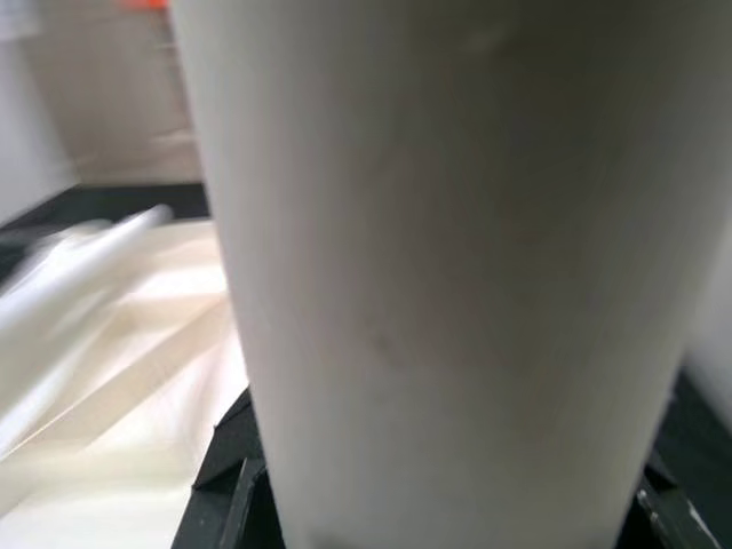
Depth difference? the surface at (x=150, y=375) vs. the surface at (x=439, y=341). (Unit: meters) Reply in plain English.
The surface at (x=150, y=375) sits 0.299 m further back.

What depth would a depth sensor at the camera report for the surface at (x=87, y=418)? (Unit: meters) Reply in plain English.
It's about 0.318 m away.

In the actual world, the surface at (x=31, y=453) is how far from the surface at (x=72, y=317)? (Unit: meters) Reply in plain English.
Best guess: 0.147 m.

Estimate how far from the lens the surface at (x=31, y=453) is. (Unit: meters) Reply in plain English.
Roughly 0.296 m.

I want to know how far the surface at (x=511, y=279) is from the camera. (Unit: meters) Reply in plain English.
Close to 0.045 m.

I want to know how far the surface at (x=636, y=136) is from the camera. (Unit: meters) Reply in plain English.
Its depth is about 0.040 m.

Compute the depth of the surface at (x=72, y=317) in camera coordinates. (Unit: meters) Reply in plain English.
Approximately 0.413 m.

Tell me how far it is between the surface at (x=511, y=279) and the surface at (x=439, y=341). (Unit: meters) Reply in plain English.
About 0.010 m, straight-line.

